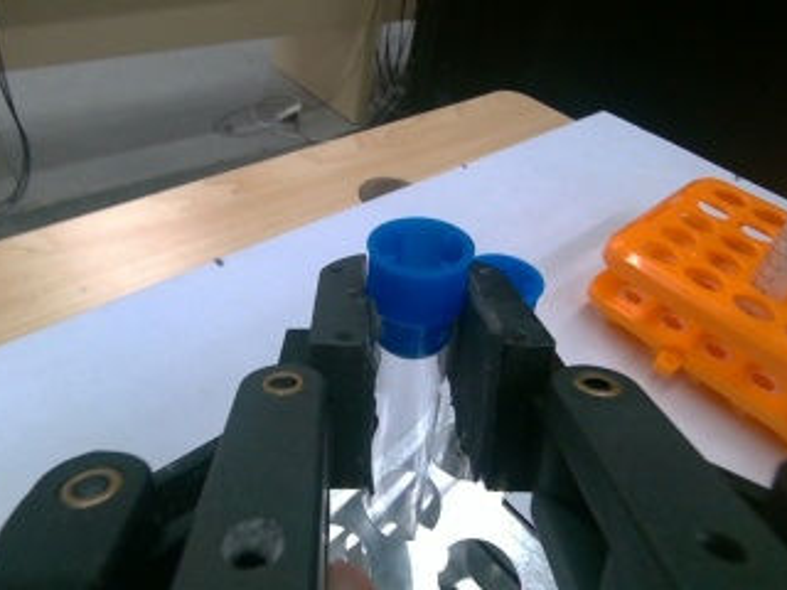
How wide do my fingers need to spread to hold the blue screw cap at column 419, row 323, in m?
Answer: 0.017 m
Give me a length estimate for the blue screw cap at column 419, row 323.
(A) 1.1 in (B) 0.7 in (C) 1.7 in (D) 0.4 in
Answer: A
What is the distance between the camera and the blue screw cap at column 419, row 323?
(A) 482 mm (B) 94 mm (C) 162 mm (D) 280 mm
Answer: B
